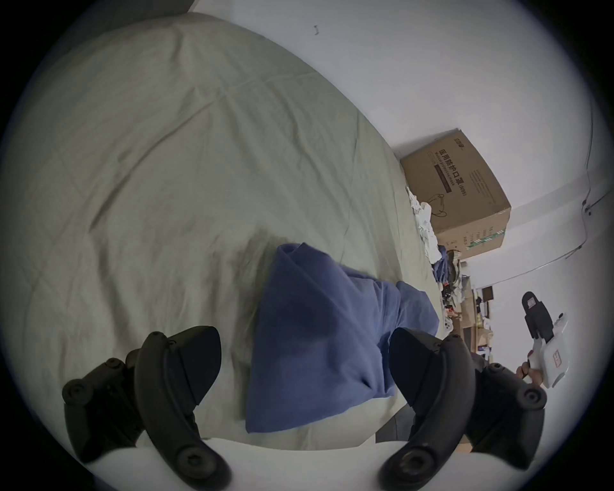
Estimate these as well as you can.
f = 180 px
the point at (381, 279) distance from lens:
308 millimeters.
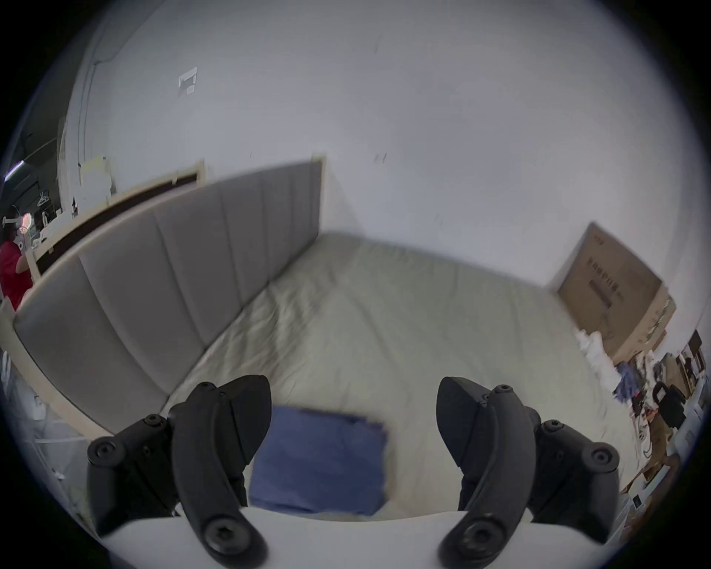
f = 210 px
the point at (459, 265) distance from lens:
977 millimeters.
